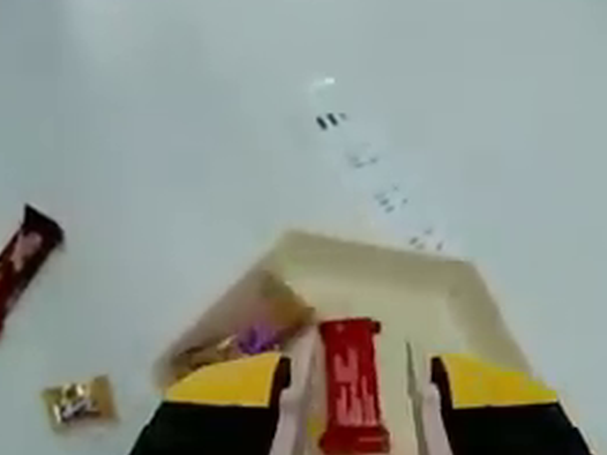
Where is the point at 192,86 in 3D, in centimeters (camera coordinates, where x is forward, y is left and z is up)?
(38.7, 9.4, 11.4)

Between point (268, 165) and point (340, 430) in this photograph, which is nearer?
point (340, 430)

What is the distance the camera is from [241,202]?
0.338 metres

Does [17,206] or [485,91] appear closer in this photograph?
[17,206]

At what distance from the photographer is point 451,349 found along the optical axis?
28.8cm

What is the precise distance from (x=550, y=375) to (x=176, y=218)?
27.3cm

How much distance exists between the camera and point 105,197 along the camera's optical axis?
12.87 inches

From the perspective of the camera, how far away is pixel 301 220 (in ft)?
1.099

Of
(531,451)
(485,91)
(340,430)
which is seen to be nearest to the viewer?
(531,451)

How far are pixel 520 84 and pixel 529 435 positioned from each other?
43.5 centimetres

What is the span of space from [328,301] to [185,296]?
0.089m

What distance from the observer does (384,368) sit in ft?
0.924

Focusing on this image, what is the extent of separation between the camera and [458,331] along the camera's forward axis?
0.960 feet

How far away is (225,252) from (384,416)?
5.62 inches

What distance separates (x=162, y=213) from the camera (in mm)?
326

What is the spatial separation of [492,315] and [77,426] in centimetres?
25.5

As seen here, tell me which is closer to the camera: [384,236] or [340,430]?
[340,430]

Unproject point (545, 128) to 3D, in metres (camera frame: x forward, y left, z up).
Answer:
(0.405, -0.224, 0.086)

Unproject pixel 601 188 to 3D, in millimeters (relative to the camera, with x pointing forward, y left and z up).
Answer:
(375, -262, 25)

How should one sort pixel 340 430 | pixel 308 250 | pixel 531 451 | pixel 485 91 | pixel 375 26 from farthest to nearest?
pixel 375 26
pixel 485 91
pixel 308 250
pixel 340 430
pixel 531 451

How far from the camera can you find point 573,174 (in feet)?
1.245

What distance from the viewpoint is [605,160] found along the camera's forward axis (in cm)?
39.3

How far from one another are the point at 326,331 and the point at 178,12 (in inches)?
13.22
